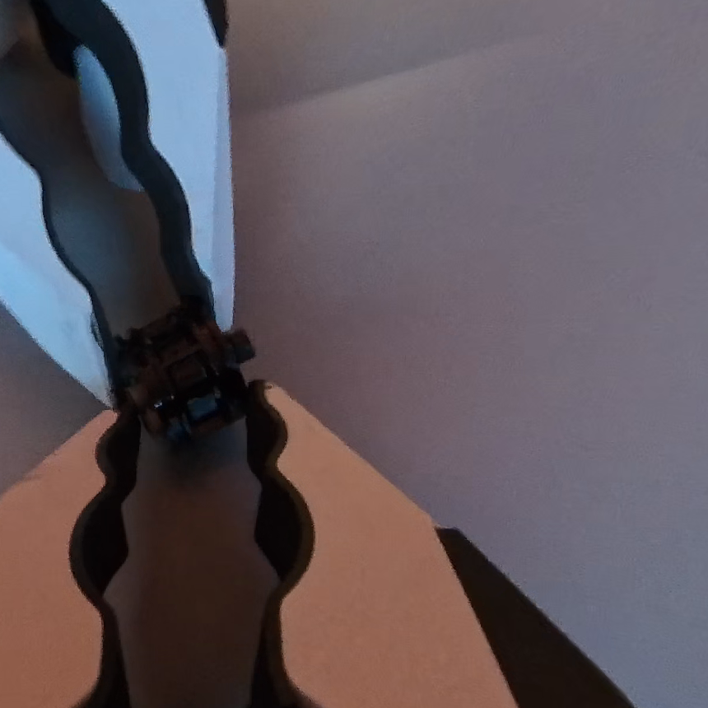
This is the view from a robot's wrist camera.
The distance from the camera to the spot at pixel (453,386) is 176 mm.
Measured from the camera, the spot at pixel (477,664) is 76 mm away.
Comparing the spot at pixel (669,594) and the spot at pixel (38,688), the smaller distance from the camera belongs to the spot at pixel (38,688).
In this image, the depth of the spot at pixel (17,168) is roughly 123 mm.
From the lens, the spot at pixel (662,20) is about 249 mm away.
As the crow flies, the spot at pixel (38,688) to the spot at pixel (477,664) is 49 mm.
